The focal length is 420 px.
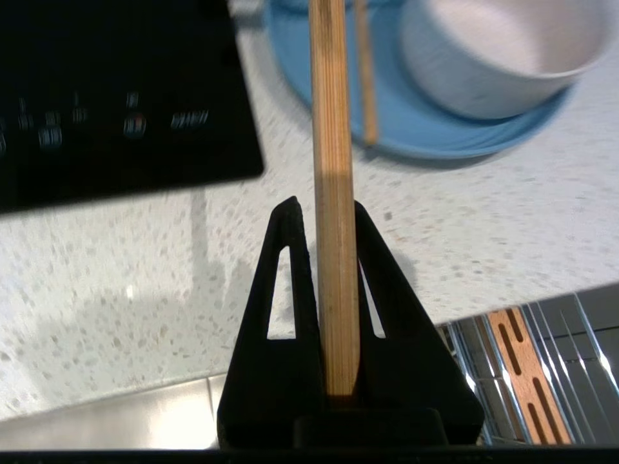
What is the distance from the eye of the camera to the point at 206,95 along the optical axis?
242 millimetres

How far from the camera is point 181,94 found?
24.0 cm

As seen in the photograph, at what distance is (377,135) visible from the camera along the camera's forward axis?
0.239 meters

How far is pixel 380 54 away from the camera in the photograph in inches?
10.45

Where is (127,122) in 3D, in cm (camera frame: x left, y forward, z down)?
(10.2, 22.7, -6.1)

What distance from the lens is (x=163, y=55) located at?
9.77 inches

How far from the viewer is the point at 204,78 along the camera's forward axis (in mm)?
247

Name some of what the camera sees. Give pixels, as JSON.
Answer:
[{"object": "cream bowl", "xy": [498, 51]}, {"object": "worktop", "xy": [57, 271]}, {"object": "chopstick", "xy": [333, 194]}, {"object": "light-blue plate", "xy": [418, 138]}]

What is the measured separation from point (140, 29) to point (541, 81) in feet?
0.758

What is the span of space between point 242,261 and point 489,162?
154 millimetres

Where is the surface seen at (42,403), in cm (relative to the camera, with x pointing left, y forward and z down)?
(11.9, 17.5, 7.6)

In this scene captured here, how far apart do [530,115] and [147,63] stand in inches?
9.10

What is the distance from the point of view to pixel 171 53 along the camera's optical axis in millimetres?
250

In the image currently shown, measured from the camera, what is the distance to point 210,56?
0.832 ft
